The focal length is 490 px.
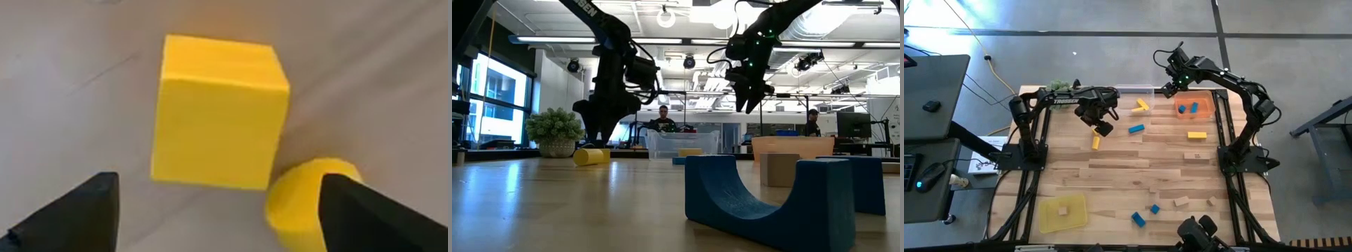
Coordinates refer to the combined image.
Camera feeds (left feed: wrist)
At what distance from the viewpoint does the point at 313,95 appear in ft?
0.486

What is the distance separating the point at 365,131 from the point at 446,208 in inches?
1.74

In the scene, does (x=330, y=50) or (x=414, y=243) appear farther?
(x=330, y=50)

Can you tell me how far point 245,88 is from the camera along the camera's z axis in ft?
0.368

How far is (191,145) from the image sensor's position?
0.390 ft

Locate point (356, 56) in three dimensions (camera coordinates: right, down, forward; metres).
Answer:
(0.038, -0.020, 0.143)

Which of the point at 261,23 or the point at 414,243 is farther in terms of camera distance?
the point at 261,23

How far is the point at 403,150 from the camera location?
0.160m

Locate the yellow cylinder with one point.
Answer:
[308, 221]

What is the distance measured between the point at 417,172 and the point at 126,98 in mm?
97

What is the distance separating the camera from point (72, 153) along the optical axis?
0.152 metres

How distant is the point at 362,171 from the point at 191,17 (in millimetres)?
75

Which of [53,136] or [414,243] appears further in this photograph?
[53,136]

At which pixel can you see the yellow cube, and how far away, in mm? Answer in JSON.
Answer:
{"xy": [219, 115], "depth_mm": 115}

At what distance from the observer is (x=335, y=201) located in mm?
101

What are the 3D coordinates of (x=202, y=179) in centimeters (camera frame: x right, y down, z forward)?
(-0.6, 1.3, 12.4)

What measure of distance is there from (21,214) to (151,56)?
0.242 feet

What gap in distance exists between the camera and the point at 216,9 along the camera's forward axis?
13.3cm

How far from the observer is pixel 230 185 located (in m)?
0.125
